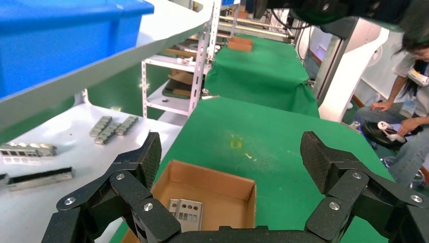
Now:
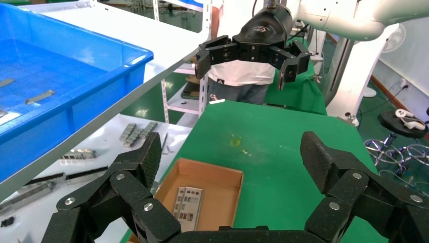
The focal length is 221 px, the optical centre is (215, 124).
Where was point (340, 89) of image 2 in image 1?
[327, 98]
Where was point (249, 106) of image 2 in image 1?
[247, 104]
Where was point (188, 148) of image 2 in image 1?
[180, 148]
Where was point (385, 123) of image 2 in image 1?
[369, 134]
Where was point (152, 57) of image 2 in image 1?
[152, 10]
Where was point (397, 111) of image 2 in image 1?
[380, 123]
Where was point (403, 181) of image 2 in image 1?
hidden
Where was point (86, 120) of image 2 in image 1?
[34, 81]
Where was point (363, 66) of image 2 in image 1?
[351, 76]
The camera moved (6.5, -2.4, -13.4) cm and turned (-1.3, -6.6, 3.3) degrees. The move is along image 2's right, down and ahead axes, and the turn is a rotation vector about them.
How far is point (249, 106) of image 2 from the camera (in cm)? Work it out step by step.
In image 1: (247, 104)
Lens distortion: small
Without the rotation = (247, 104) rotated by (1.3, 6.6, -3.3) degrees = (272, 96)
Disparity in x = 272 − 249 = 23 px
Pixels from centre = 272 − 215 = 57 px
Depth = (focal length × move right − pixels from centre × move ahead) / disparity = (221 × 6.5 − 57 × (-13.4)) / 23 = (1436.5 − (-763.8)) / 23 = 2200.3 / 23 = 95.7 cm
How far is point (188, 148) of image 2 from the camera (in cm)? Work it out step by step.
In image 1: (180, 148)
Lens distortion: small
Without the rotation = (180, 148) rotated by (1.3, 6.6, -3.3) degrees = (207, 144)
Disparity in x = 207 − 188 = 19 px
Pixels from centre = 207 − 215 = -8 px
Depth = (focal length × move right − pixels from centre × move ahead) / disparity = (221 × 6.5 − (-8) × (-13.4)) / 19 = (1436.5 − 107.2) / 19 = 1329.3 / 19 = 70.0 cm
